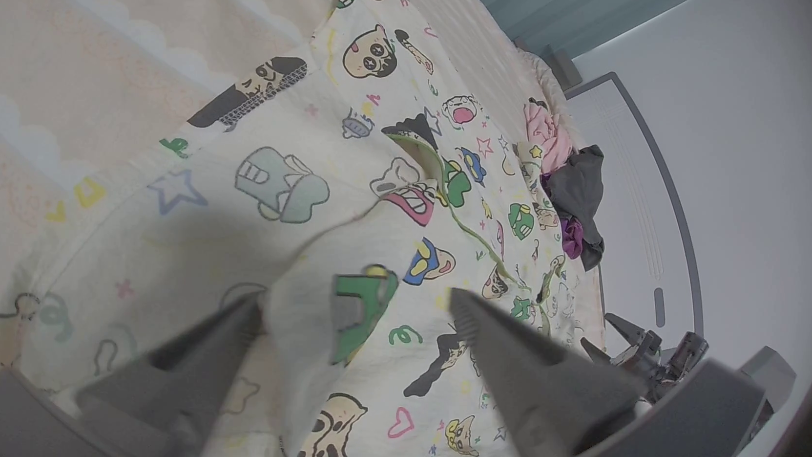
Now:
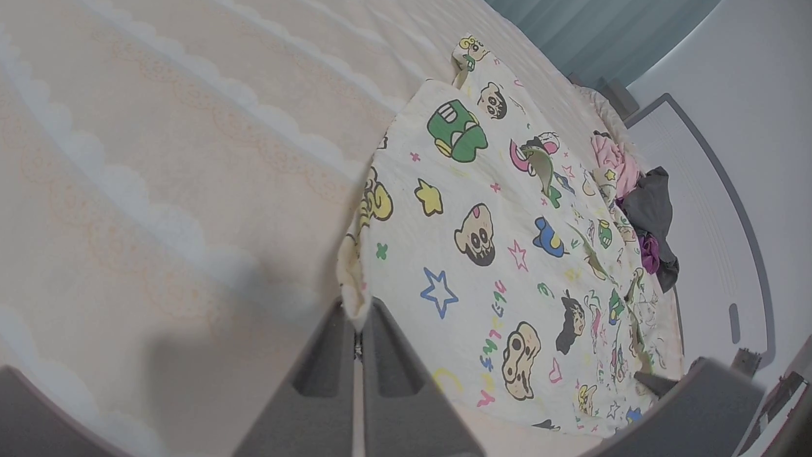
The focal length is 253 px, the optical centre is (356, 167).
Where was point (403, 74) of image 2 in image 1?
[225, 13]
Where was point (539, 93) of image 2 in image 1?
[468, 49]
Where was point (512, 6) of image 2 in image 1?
out of view
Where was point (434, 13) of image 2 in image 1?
out of view
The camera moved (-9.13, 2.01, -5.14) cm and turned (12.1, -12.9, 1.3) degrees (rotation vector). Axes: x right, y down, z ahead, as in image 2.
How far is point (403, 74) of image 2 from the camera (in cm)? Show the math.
Match in image 1: (225, 13)
Lens distortion: too large to triangulate
Estimated depth ≈ 21.6 cm
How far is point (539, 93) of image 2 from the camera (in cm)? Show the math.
Match in image 1: (468, 49)
Lens distortion: too large to triangulate
Estimated depth ≈ 45.5 cm
